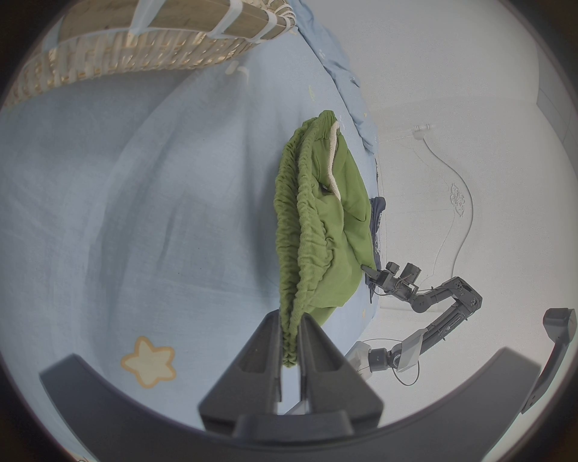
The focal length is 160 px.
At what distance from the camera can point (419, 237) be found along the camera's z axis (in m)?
0.788

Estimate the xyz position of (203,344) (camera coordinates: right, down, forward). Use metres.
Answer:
(-0.061, 0.081, 0.088)

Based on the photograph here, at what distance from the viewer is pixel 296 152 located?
13.2cm

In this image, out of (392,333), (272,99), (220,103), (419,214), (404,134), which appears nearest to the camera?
(220,103)

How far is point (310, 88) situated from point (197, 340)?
1.401ft

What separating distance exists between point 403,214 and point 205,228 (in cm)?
113.8

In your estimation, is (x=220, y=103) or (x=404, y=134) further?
(x=404, y=134)

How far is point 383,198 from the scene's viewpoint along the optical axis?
0.705 metres

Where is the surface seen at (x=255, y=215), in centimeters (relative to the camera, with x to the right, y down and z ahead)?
(-3.0, -1.4, 13.7)

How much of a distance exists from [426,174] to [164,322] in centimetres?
136.6

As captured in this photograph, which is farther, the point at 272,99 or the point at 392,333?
the point at 392,333

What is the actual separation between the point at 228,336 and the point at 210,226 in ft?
0.286

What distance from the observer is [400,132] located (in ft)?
3.346

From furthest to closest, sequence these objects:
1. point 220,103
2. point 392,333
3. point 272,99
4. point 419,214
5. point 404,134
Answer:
1. point 404,134
2. point 419,214
3. point 392,333
4. point 272,99
5. point 220,103

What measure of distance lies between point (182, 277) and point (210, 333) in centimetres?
4.8

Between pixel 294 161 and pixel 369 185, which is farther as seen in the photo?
pixel 369 185

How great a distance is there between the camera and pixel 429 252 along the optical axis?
28.71 inches

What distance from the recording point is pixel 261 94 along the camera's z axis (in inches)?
5.66

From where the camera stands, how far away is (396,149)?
1.013 meters

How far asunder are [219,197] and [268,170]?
65 millimetres

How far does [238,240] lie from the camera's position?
0.398 feet

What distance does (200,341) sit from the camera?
8.6 cm

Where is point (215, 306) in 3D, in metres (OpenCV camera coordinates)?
(-0.053, 0.055, 0.101)
